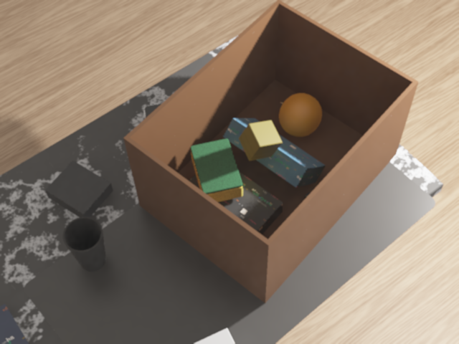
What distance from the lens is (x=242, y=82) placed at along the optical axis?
143.1 cm

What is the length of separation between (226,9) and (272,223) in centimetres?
130.3

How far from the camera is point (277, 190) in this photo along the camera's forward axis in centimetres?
140.9

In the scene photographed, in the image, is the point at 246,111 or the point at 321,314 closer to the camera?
the point at 246,111

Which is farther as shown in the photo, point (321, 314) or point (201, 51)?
point (201, 51)

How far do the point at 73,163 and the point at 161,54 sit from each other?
41.39 inches

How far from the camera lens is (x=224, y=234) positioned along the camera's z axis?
120.1 cm

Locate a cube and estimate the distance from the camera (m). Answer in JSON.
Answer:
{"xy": [259, 140], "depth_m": 1.295}

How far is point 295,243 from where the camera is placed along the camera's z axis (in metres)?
1.22

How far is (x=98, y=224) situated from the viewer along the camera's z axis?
1.27 metres

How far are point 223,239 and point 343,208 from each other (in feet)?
0.85

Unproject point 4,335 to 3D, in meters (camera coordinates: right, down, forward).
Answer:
(-0.375, 0.273, 1.257)

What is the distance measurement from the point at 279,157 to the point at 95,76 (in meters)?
1.17

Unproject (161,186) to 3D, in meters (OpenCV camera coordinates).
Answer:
(-0.112, 0.024, 1.247)

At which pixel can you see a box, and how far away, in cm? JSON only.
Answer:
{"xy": [79, 190], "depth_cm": 138.7}

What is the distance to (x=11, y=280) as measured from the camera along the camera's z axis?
132.4 cm

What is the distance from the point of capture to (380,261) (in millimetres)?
2003

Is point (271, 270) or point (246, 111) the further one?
point (246, 111)

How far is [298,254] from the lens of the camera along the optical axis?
128.5 centimetres
